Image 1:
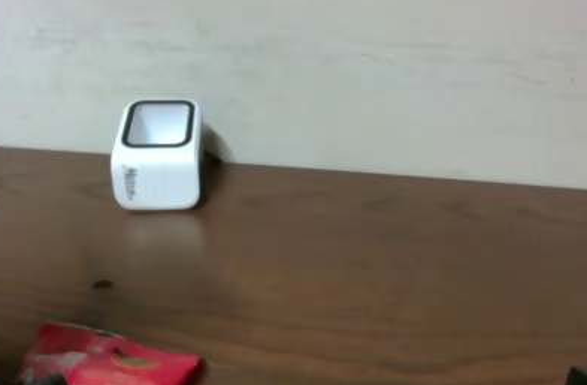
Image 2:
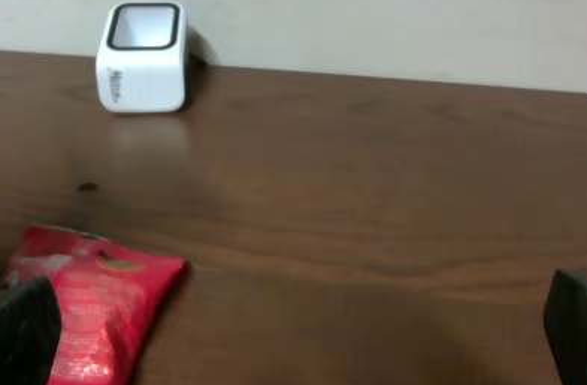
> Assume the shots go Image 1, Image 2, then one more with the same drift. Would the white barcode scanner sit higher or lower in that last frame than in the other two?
higher
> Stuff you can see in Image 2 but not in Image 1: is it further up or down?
down
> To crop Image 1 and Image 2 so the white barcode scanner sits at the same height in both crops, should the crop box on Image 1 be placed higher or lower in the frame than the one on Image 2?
lower
